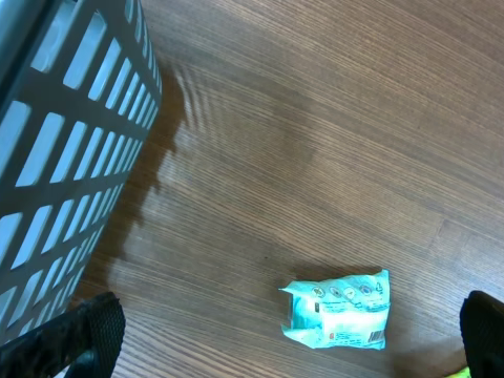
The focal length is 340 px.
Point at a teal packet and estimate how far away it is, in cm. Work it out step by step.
Location: (338, 315)
Opposite edges: (290, 309), (389, 309)
Span in pixels = 389 - 290 = 99 px
Real span: about 9.7 cm
Distance = focal length * real span / span in pixels = 340 * 9.7 / 99 = 33.3 cm
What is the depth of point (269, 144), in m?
0.336
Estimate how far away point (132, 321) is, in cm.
32.2
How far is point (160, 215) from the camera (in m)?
0.322
